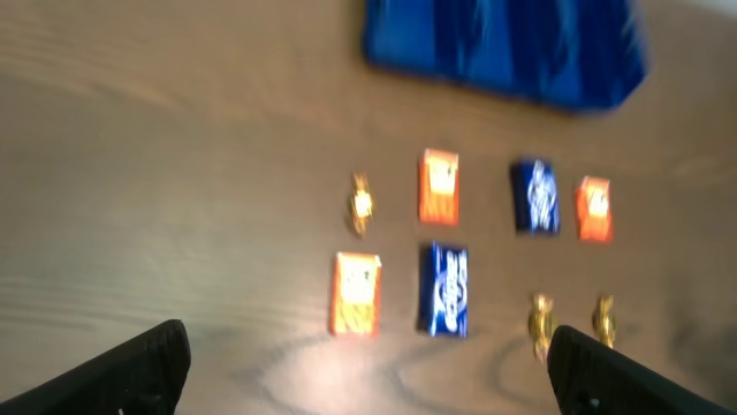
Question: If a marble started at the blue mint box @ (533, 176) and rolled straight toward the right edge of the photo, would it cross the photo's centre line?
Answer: no

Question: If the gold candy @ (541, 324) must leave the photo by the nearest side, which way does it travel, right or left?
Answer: right

